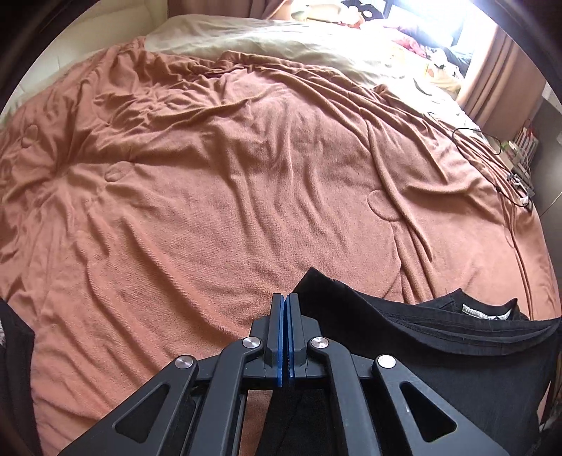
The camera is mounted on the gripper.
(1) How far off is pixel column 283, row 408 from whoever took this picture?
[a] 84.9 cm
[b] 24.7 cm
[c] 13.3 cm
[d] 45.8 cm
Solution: c
